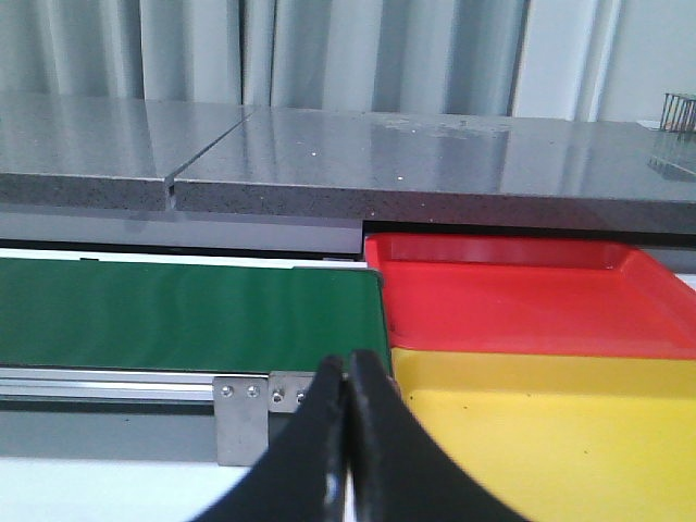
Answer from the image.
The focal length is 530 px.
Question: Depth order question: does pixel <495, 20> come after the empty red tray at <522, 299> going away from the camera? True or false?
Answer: true

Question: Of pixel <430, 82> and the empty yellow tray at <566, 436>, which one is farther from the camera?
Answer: pixel <430, 82>

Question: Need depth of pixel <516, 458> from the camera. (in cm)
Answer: ~35.9 cm

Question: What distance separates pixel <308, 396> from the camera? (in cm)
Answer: ~9.4 cm

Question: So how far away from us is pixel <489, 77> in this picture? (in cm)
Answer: ~118.8 cm

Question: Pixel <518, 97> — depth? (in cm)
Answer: ~117.9 cm

